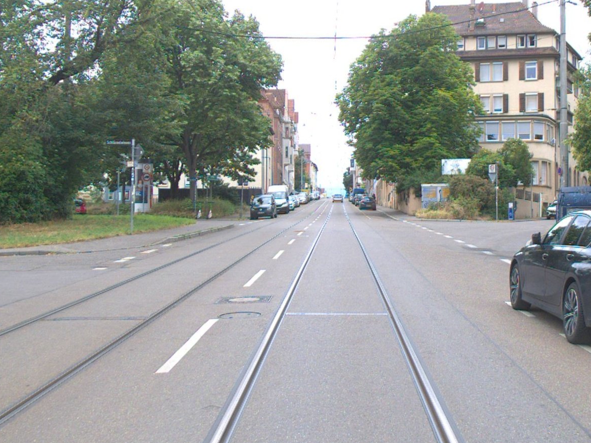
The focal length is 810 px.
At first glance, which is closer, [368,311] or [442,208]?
[368,311]

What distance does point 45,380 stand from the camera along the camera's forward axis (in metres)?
7.20

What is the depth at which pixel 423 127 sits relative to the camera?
2745 inches

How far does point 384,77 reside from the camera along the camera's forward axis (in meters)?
72.4

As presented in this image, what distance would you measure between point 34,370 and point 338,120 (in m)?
69.8

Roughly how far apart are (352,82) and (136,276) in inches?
2368

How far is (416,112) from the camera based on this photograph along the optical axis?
233ft

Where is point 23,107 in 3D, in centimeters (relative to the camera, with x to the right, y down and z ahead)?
(-924, -373, 2863)

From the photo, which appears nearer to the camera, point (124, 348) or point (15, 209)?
point (124, 348)

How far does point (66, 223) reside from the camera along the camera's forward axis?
106ft

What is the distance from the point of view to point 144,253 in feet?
73.8

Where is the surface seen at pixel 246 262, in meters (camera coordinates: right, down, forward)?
(-1.12, 0.90, 19.11)

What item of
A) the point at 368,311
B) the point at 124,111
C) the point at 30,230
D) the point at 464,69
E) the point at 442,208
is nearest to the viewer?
the point at 368,311

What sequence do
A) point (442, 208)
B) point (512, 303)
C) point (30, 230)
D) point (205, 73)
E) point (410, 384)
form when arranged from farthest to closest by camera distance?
point (442, 208), point (205, 73), point (30, 230), point (512, 303), point (410, 384)

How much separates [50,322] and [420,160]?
60.1 meters

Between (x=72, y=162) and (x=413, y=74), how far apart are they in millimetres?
43218

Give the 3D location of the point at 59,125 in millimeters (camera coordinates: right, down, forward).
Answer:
(-9199, -3581, 32732)

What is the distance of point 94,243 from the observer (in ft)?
83.9

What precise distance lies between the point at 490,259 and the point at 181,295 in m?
10.9

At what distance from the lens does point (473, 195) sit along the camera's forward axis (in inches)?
2413

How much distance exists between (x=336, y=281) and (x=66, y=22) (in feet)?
70.8

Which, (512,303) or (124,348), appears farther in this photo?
(512,303)

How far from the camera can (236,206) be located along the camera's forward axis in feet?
240
